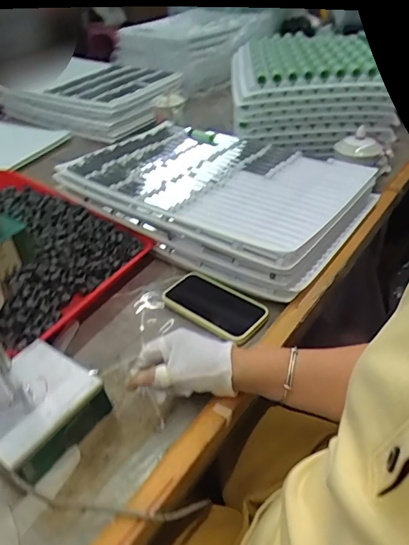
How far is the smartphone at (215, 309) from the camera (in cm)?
62.9
